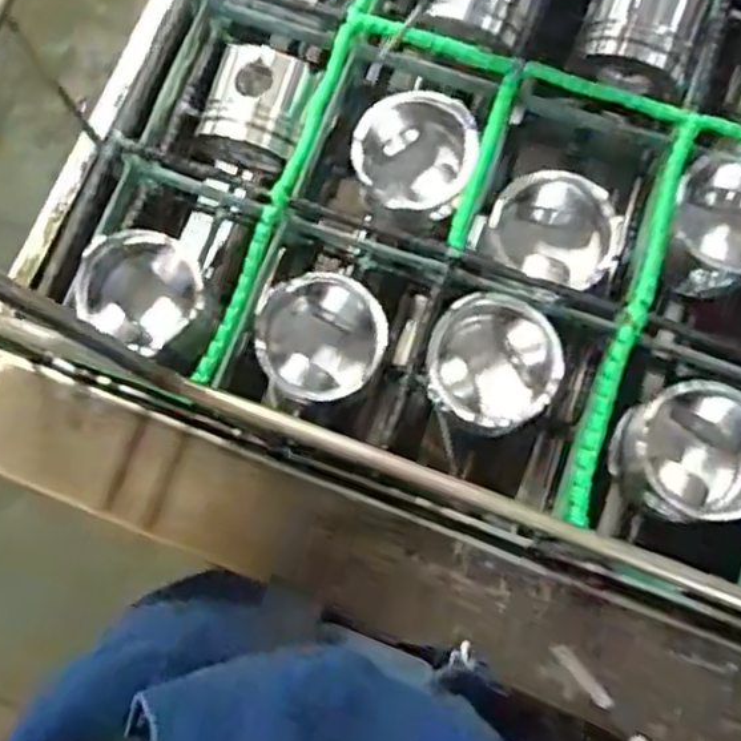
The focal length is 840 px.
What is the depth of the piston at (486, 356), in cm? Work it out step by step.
Edges: (494, 292), (494, 436)
Real size ≈ 10.4 cm
Size in the image = 436 − 292 = 144 px
Distance from the camera = focal length × real size ÷ size in the image = 840 × 10.4 ÷ 144 = 60.7 cm
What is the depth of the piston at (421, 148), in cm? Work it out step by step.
Edges: (415, 90), (416, 219)
Real size ≈ 9.9 cm
Size in the image = √((416 − 415)² + (219 − 90)²) = 129 px
Distance from the camera = focal length × real size ÷ size in the image = 840 × 9.9 ÷ 129 = 64.5 cm
